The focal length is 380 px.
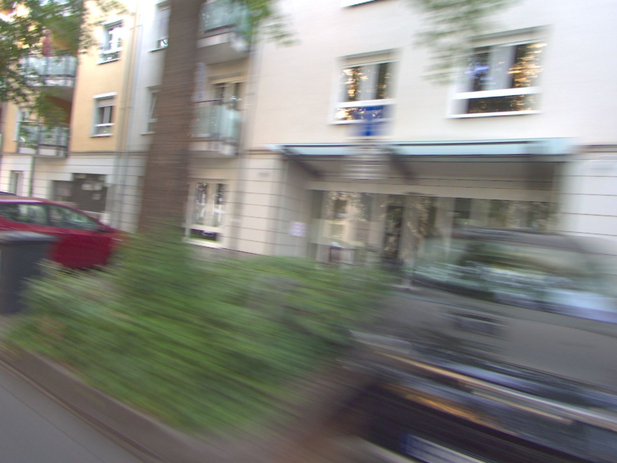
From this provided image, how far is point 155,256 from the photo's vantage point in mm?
3504

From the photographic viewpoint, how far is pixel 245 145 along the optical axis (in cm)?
1085

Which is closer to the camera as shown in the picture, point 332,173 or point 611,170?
point 611,170

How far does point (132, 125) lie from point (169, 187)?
12.0 m

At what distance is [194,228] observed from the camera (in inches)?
151

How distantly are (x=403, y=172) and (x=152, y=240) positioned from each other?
21.4ft

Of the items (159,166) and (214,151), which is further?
(214,151)

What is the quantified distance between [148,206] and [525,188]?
26.4 feet

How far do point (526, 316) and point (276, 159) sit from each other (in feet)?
28.2

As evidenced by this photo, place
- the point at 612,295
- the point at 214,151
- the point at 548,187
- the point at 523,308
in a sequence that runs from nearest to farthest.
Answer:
the point at 523,308, the point at 612,295, the point at 548,187, the point at 214,151

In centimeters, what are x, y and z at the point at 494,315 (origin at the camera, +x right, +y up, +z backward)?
(115, -50, -235)

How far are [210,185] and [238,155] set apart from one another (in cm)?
146

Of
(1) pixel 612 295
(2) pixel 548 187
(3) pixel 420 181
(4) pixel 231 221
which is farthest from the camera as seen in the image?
(4) pixel 231 221

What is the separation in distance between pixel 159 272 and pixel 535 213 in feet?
34.2

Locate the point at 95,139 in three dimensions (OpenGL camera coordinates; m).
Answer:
(-8.48, 3.49, -15.12)

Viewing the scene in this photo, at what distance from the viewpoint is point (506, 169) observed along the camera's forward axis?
8.02 m

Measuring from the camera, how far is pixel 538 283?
12.6 feet

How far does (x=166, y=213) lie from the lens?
11.6 ft

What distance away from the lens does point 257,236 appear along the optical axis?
10.6 metres

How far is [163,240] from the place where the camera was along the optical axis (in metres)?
3.53

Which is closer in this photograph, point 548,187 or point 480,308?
point 480,308

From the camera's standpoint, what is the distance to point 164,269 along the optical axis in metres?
3.50

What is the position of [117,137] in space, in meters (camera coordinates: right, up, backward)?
(-7.23, 3.41, -14.39)
